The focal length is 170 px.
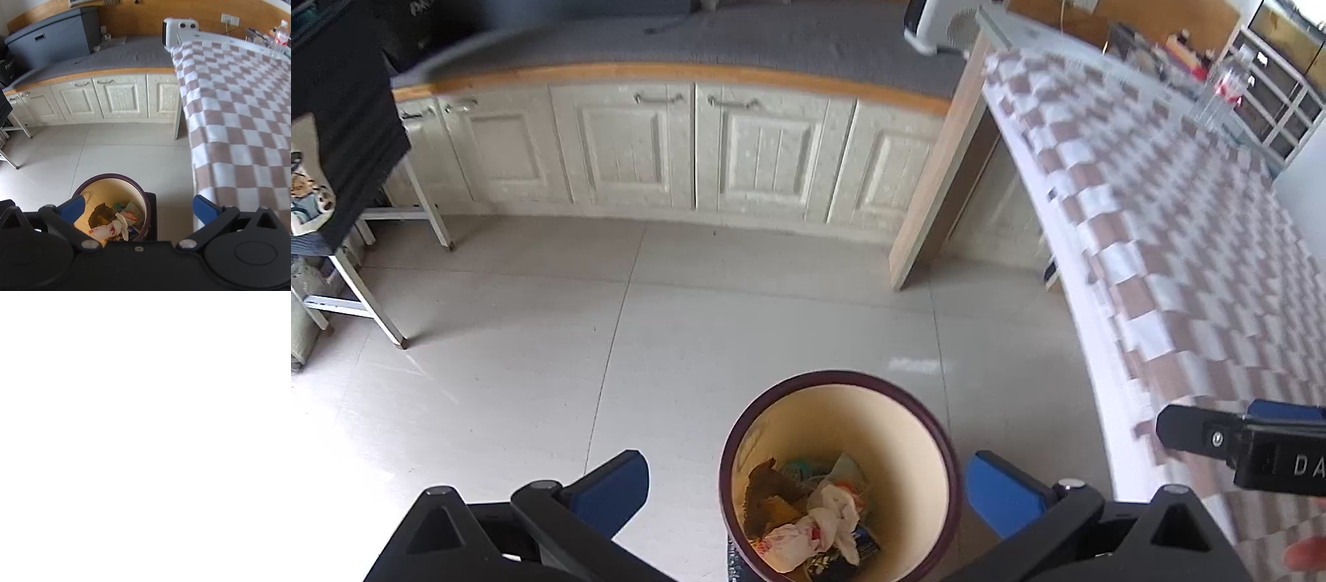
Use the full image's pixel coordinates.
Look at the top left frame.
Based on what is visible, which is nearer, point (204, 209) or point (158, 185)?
point (204, 209)

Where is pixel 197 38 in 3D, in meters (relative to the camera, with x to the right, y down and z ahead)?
(0.225, -0.462, 0.586)

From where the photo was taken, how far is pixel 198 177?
242 mm

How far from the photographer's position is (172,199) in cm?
93.2

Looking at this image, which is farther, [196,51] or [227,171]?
[196,51]

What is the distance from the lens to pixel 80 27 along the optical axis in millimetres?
829

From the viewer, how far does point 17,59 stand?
0.935m

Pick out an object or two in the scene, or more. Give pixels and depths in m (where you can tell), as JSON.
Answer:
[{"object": "water bottle", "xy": [280, 38]}, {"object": "bin", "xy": [112, 177], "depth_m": 0.494}, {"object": "brown-and-white checked cloth", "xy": [249, 125], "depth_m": 0.280}, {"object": "trash", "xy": [117, 224], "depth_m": 0.524}]

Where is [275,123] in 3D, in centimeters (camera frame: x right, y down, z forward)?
(28.8, -5.4, 28.5)

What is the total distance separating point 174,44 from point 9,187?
163.2 centimetres

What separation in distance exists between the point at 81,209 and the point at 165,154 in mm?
1021

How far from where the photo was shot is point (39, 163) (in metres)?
1.127

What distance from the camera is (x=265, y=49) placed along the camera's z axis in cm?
59.8

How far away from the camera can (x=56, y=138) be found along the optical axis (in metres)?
1.263

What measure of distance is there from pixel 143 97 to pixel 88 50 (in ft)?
1.710

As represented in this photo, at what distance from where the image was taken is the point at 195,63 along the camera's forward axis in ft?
1.392

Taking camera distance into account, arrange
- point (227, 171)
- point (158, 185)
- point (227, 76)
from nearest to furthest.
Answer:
1. point (227, 171)
2. point (227, 76)
3. point (158, 185)

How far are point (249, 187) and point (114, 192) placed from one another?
46.7cm
